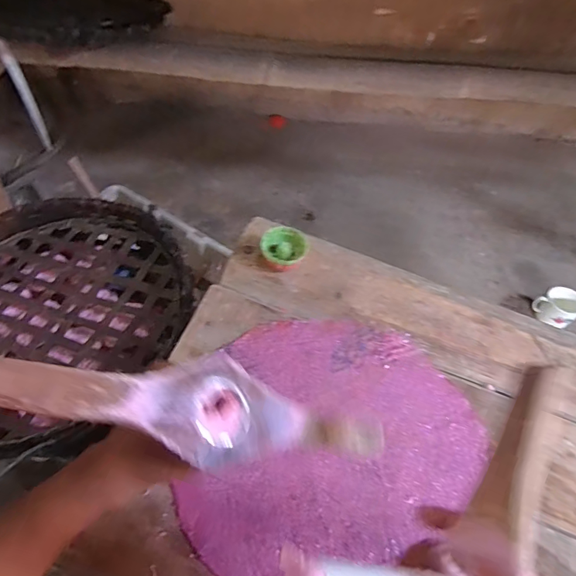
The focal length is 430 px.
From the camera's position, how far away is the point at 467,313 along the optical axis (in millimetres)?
588

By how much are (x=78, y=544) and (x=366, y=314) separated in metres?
0.421

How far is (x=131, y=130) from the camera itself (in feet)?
4.424

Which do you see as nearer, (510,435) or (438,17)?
(510,435)

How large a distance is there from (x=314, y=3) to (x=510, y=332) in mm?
1092

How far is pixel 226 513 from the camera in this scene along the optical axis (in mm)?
401

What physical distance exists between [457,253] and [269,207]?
0.497m

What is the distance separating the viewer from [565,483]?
1.520 ft

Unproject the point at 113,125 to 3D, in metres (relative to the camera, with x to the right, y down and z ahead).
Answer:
(-0.542, -0.490, 1.343)

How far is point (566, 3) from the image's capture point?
1.233 metres

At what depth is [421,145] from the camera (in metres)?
1.426

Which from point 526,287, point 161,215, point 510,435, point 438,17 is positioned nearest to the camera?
point 510,435

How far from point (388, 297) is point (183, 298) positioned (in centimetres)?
29.1

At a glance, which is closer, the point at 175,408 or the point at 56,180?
the point at 175,408

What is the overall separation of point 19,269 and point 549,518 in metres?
0.828

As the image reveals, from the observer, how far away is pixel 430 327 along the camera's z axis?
56.8 centimetres

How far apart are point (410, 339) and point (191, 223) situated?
72.7 centimetres

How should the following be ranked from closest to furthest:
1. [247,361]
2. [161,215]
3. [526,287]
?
[247,361], [161,215], [526,287]

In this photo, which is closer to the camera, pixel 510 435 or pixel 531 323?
pixel 510 435

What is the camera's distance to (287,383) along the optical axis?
496 millimetres

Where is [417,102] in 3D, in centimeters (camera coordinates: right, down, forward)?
(39.0, -55.9, 144.0)

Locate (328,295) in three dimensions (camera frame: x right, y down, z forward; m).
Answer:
(0.052, 0.013, 0.577)

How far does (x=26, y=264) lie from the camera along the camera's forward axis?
71.7 cm
